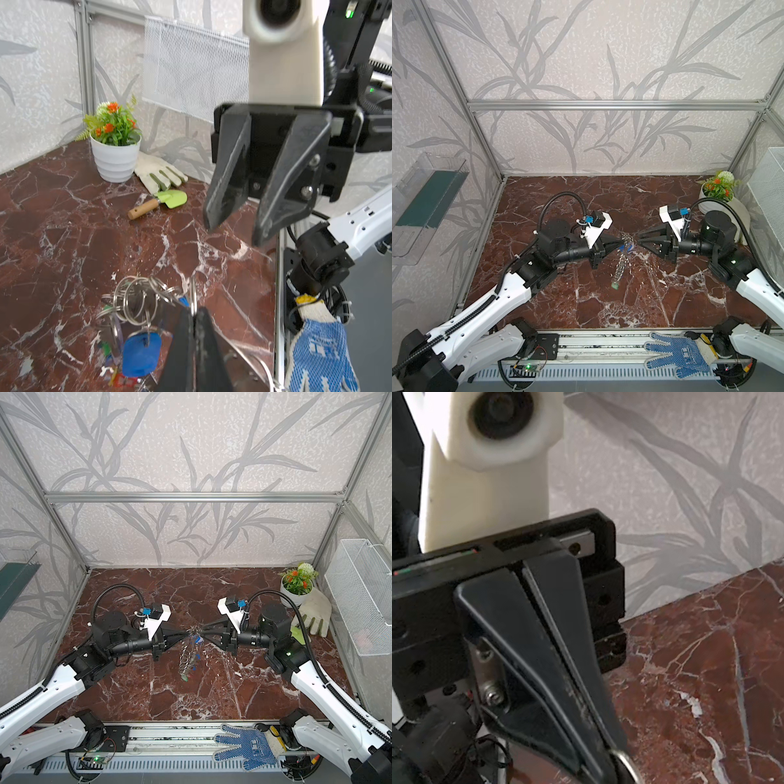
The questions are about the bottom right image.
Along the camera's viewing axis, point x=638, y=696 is 23.7 inches out.
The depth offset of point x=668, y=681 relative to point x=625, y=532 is -6.9 inches.
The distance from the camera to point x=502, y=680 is 7.2 inches.
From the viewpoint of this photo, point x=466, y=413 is 5.1 inches away.
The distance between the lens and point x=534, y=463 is 6.9 inches.
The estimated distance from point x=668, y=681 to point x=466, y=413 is 20.3 inches.
